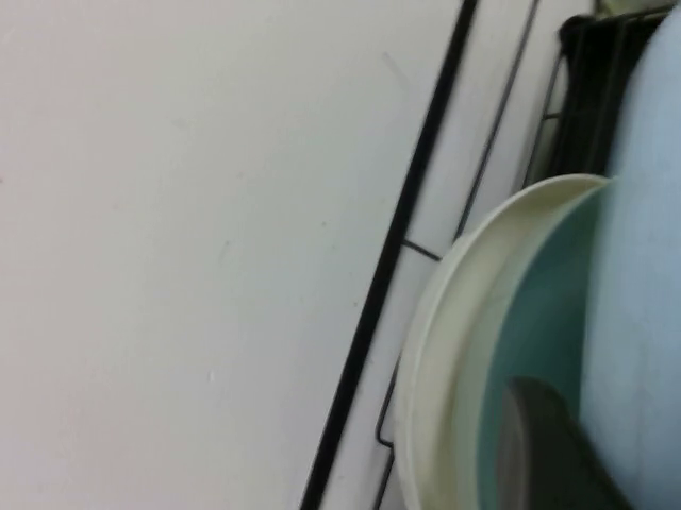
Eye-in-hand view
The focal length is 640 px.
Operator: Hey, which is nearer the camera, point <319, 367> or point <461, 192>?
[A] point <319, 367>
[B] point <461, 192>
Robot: [A]
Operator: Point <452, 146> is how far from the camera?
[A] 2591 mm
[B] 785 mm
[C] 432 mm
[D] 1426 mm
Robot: [C]
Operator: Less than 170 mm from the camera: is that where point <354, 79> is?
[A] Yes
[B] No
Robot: [B]
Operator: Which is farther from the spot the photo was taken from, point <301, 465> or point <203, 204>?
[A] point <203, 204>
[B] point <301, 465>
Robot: [B]
